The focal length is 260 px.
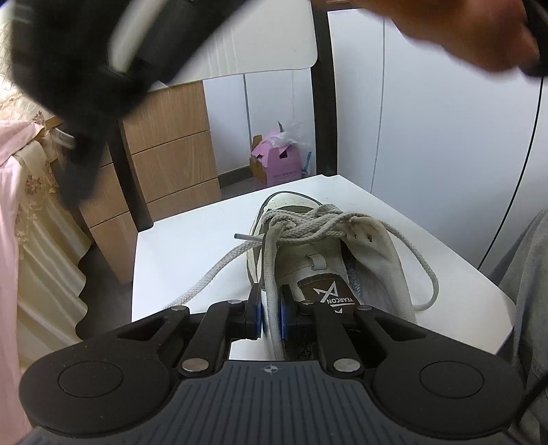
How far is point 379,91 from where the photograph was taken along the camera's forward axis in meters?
0.52

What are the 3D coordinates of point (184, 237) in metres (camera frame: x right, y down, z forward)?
(-0.118, 0.019, 0.326)

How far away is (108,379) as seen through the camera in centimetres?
4.5

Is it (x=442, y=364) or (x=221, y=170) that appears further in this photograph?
(x=221, y=170)

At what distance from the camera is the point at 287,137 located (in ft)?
2.76

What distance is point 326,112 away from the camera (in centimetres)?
38.8

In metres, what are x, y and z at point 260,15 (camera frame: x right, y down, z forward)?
(-0.018, -0.294, 0.279)

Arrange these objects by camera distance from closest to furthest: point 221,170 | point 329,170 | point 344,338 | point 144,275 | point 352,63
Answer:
point 344,338, point 144,275, point 329,170, point 352,63, point 221,170

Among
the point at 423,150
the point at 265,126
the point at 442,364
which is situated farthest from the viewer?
the point at 265,126

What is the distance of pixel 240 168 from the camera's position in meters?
1.28

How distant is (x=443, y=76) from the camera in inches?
14.26

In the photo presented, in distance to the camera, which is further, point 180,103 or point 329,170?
point 180,103

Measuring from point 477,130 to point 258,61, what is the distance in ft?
1.34

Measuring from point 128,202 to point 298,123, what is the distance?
2.178 ft

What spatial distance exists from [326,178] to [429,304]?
0.28 meters

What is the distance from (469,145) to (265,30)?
418mm

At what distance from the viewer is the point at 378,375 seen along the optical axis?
0.05 meters

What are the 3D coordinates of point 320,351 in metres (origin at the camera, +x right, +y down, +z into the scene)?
(0.014, 0.037, 0.068)

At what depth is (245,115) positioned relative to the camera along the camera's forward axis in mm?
1150

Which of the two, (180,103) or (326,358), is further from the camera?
(180,103)

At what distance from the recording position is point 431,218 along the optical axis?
0.53 m

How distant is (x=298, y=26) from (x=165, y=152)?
45.6 cm

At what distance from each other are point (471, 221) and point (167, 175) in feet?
2.44
